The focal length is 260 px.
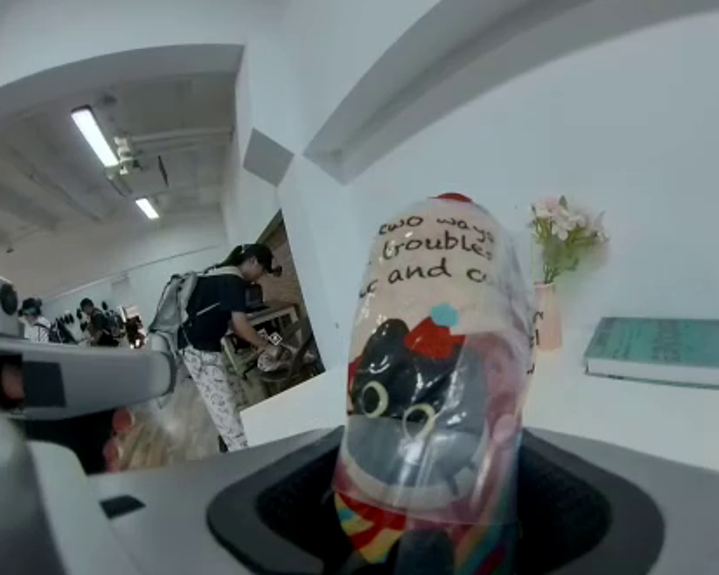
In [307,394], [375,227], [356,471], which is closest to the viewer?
[356,471]

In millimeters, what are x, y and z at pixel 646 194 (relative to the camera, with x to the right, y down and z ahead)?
(463, -171, 260)

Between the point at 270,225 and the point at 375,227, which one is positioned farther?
the point at 270,225

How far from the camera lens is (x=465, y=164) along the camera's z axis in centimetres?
58.6

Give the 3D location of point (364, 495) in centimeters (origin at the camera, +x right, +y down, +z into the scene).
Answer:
(-0.1, 5.6, 6.0)

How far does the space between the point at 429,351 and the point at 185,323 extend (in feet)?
5.406

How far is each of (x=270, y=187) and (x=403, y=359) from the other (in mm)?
2007

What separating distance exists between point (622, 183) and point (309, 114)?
1023 millimetres

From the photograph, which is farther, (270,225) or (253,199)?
(253,199)

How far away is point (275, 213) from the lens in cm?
182.7

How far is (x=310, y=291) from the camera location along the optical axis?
1.319 m

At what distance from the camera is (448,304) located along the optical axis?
0.075 meters

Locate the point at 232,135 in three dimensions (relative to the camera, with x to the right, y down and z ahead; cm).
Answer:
(-167.2, -189.7, 307.4)

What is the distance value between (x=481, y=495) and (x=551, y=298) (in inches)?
18.20

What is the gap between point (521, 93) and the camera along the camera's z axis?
407mm

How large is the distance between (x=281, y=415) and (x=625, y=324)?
0.669 meters

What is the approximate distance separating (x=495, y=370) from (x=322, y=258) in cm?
108.3

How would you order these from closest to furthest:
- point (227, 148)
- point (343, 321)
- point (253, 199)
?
point (343, 321) < point (253, 199) < point (227, 148)

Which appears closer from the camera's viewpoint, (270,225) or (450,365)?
(450,365)

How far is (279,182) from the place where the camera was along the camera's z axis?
136.2 cm

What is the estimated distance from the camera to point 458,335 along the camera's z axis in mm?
70

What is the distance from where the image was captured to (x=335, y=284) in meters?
1.140

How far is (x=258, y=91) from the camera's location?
0.989 meters
